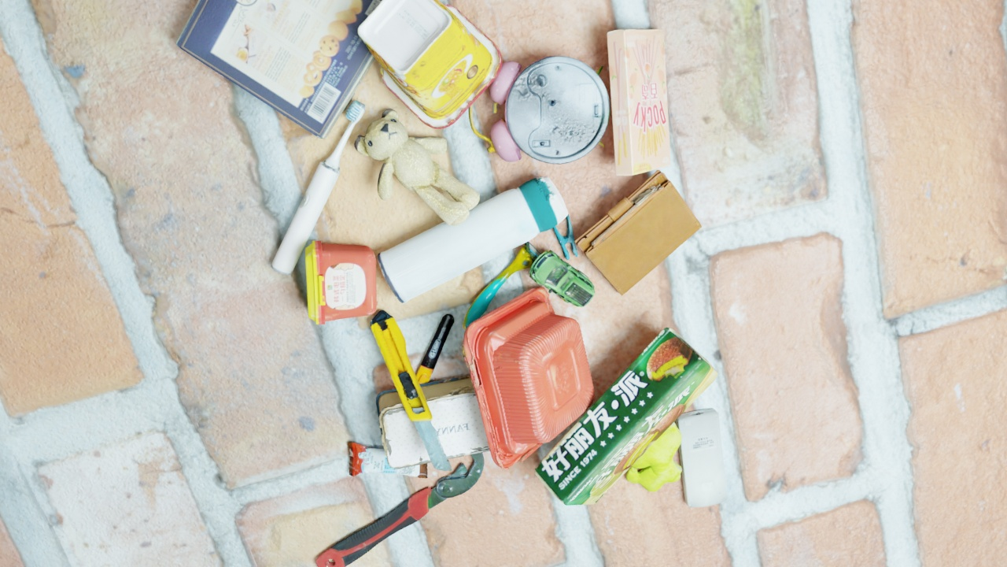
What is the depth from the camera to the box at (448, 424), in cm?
89.6
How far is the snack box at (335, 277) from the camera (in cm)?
84.7
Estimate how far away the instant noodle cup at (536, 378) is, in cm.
84.9
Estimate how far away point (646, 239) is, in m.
0.852
